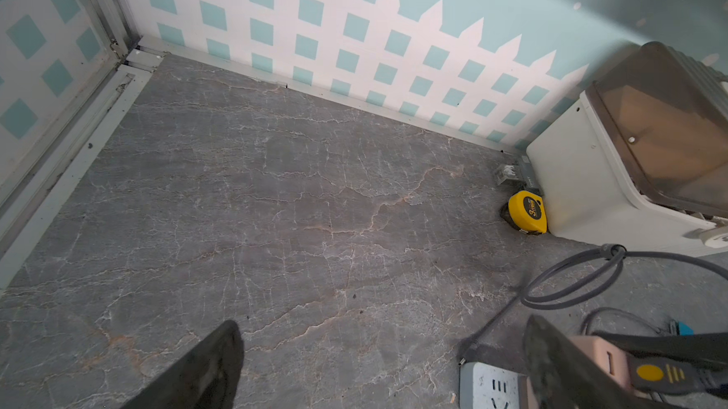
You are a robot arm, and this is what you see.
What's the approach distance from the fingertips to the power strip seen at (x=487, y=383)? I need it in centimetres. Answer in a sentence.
In the pointing direction, the distance still to close between the jaws and the power strip seen at (x=487, y=383) is 9.6 centimetres.
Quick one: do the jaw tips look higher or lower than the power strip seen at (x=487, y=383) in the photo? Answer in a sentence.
In the photo, the jaw tips appear higher than the power strip seen at (x=487, y=383).
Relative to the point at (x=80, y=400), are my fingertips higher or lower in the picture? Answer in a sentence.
In the picture, the fingertips appear higher than the point at (x=80, y=400).
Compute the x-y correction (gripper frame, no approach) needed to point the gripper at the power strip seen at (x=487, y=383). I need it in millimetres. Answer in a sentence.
The sideways and vertical offset from the gripper's axis to the power strip seen at (x=487, y=383) is 105 millimetres to the right and 200 millimetres down.
